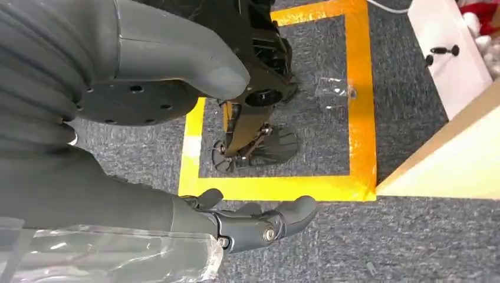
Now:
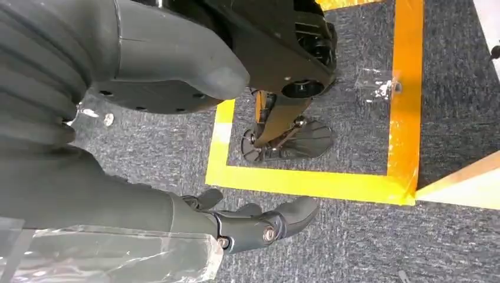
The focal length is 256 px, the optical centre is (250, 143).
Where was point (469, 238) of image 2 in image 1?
[423, 225]
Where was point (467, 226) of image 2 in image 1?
[421, 215]
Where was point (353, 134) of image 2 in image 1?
[317, 138]
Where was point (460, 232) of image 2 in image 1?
[415, 220]
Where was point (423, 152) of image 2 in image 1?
[379, 151]
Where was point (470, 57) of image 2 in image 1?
[410, 65]
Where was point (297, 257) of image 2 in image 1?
[273, 261]
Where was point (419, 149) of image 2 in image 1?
[375, 148]
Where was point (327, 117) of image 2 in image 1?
[292, 124]
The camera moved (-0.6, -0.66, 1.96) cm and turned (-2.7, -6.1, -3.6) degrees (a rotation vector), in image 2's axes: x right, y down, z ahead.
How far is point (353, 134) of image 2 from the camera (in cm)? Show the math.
In image 1: (317, 138)
Lens distortion: small
Without the rotation = (317, 138) rotated by (2.7, 6.1, 3.6) degrees = (348, 131)
Parallax in x = 348 - 353 = -5 px, too small to triangulate
Depth ~ 60.0 cm
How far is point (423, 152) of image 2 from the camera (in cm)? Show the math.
In image 1: (379, 151)
Lens distortion: small
Without the rotation = (379, 151) rotated by (2.7, 6.1, 3.6) degrees = (415, 149)
Parallax in x = 415 - 423 = -8 px, too small to triangulate
Depth ~ 53.7 cm
